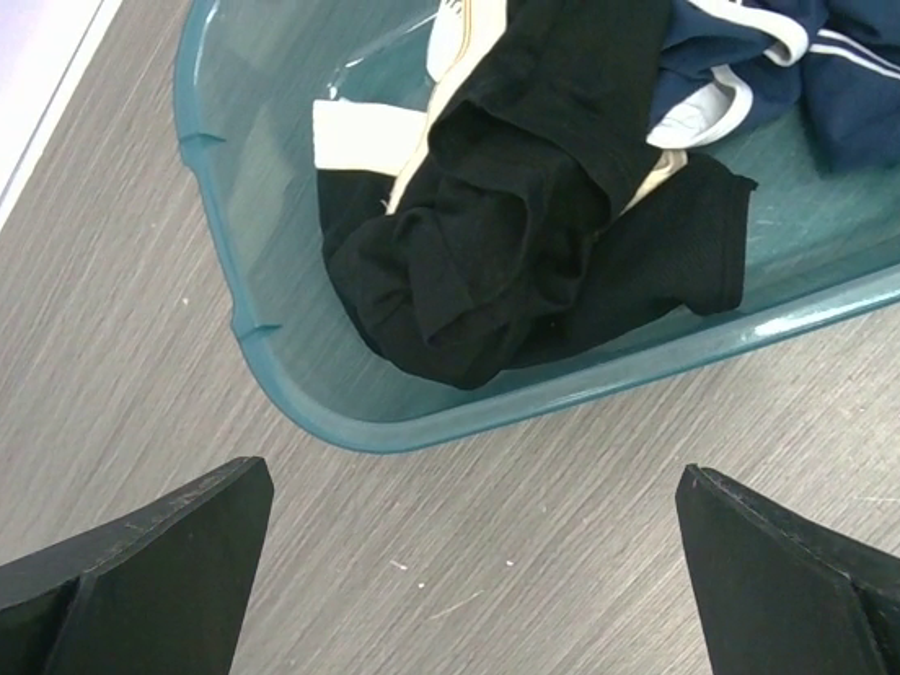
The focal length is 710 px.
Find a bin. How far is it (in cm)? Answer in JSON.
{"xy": [868, 237], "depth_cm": 31.9}
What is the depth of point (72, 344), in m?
0.48
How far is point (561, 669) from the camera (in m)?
0.38
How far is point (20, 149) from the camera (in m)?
0.48
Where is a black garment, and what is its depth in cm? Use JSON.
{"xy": [463, 269], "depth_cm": 27.3}
